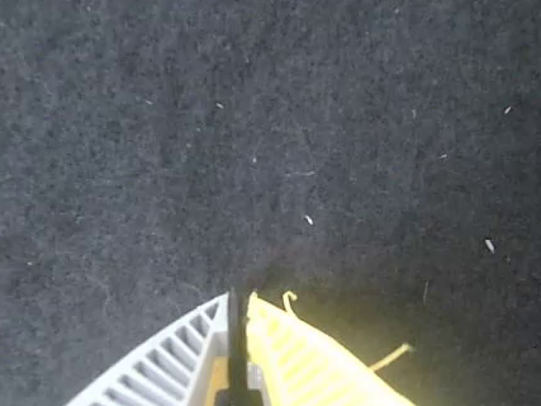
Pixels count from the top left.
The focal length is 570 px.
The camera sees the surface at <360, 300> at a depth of 130 mm.
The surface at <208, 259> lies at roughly 131 mm from the camera.
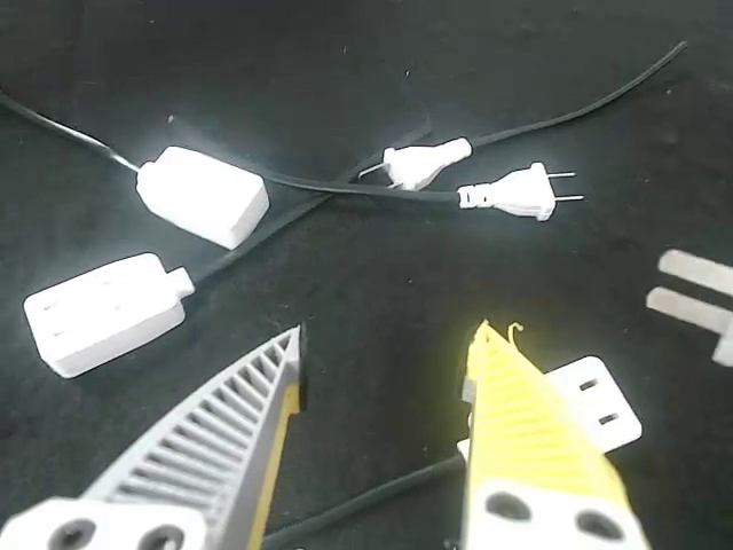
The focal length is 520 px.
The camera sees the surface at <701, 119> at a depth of 251 mm.
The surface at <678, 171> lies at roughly 236 mm from the camera.
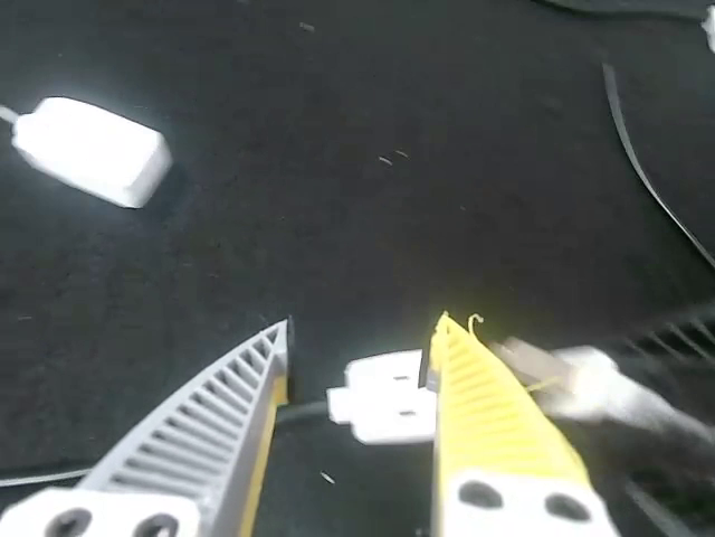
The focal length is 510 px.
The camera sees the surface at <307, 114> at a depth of 244 mm.
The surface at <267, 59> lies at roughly 256 mm from the camera.
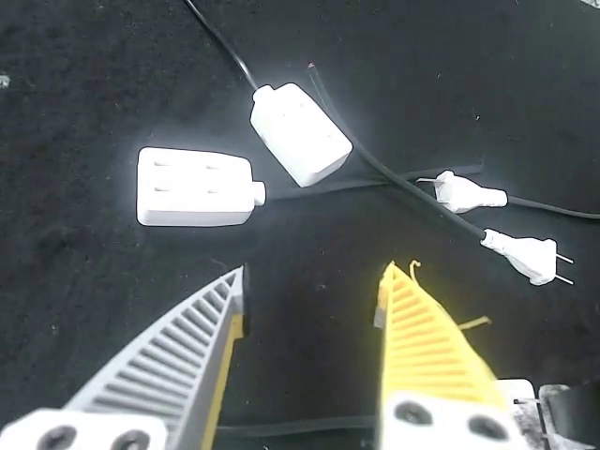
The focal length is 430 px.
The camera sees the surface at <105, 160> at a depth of 191 mm.
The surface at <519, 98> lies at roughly 279 mm from the camera.
